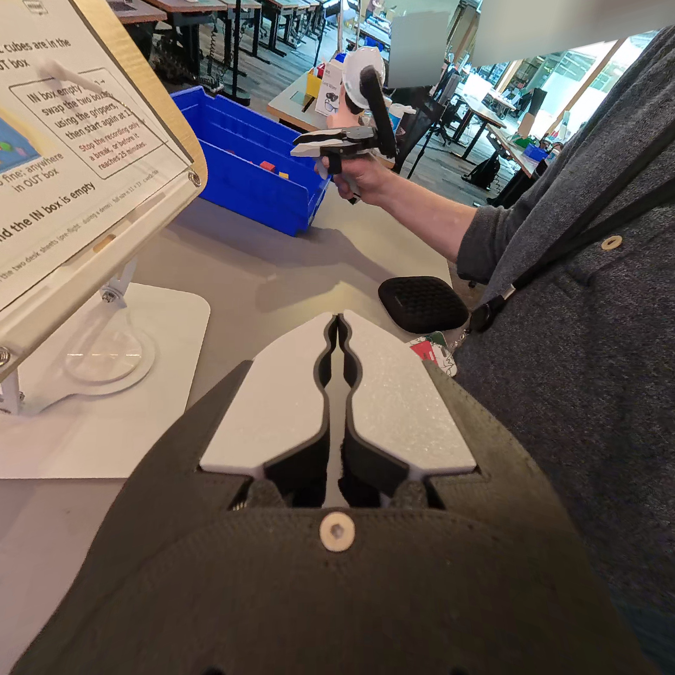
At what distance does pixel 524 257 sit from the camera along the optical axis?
32.1cm

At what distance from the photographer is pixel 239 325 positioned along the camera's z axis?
38.2 cm

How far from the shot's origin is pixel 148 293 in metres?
0.36

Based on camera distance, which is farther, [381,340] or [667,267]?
[667,267]

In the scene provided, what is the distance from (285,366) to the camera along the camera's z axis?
3.62 inches

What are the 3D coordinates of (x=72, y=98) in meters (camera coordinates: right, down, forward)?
(-0.171, -0.154, 0.182)

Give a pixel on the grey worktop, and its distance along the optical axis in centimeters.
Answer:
[255,277], 44.4 centimeters

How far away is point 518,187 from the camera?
3.59 metres

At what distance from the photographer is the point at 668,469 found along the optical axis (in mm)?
175

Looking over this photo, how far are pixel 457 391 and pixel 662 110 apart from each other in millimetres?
346

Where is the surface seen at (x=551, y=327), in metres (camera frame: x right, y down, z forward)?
(0.199, -0.010, 0.264)

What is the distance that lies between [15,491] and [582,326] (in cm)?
47.6

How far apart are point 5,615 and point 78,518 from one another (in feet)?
0.18

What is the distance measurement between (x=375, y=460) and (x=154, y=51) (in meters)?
4.75

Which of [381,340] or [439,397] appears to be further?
[381,340]

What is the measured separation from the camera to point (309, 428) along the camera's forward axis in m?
0.07

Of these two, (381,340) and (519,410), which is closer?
(381,340)

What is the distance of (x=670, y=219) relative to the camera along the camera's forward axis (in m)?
0.21
